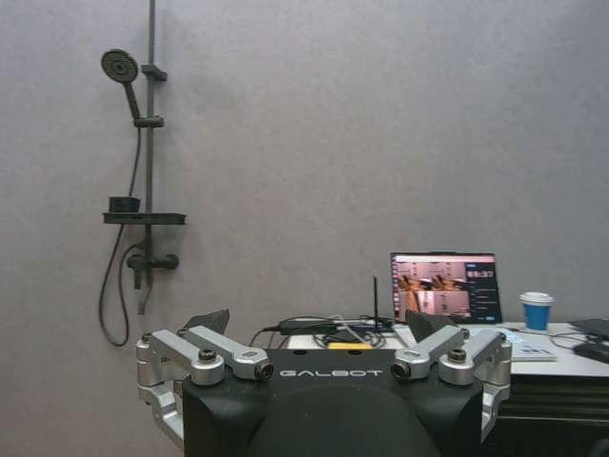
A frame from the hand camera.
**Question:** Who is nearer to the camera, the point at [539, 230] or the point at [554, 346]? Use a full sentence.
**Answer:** Looking at the point at [539, 230] and the point at [554, 346], the camera sits closer to the point at [554, 346].

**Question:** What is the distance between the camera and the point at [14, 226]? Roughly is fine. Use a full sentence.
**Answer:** The camera's distance to the point at [14, 226] comes out to 1.5 metres.

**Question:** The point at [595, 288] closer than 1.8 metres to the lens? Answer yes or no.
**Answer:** Yes

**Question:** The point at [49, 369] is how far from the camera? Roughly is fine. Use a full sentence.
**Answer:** The point at [49, 369] lies at roughly 1.5 metres from the camera.

